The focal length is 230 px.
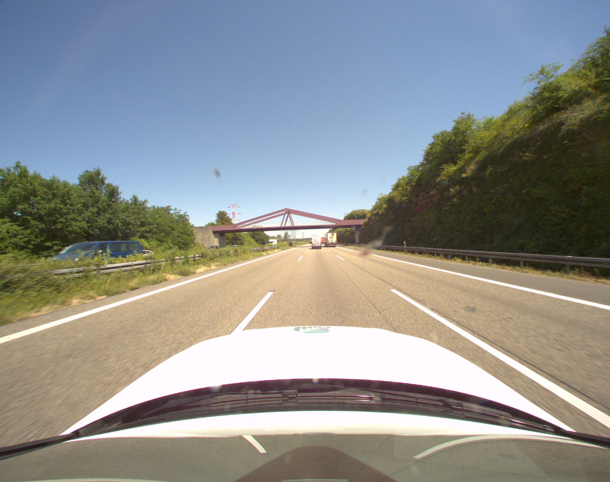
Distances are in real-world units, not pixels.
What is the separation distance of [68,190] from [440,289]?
40.6 metres

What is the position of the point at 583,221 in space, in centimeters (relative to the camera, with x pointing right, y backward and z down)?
(1300, -1083, -86)

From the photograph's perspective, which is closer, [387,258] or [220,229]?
[387,258]

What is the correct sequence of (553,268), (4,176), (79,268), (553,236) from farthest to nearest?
(4,176), (553,236), (553,268), (79,268)

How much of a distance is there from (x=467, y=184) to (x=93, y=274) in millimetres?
25554

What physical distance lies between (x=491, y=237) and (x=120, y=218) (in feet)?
152

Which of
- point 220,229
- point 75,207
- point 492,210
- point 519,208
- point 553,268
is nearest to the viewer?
point 553,268

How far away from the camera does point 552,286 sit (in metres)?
6.95

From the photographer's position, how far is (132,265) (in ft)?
31.6

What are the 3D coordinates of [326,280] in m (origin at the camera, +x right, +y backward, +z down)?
(0.69, -9.00, 1.58)

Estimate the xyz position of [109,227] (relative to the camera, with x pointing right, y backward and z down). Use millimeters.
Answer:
(-28815, -32853, -1672)

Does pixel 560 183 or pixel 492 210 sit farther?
pixel 492 210

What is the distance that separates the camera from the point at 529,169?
46.5 feet

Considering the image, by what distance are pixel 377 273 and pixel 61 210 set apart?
3721 cm

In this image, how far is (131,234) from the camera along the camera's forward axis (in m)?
37.9

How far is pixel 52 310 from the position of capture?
5481 millimetres

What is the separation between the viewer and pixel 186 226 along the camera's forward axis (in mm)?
56254

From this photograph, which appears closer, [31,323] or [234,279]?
[31,323]

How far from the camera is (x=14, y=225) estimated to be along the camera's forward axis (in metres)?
24.8

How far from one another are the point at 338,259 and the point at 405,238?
16503 millimetres

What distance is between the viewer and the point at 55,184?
27815 millimetres

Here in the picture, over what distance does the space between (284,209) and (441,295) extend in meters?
63.0

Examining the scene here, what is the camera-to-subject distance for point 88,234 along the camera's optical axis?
120 feet
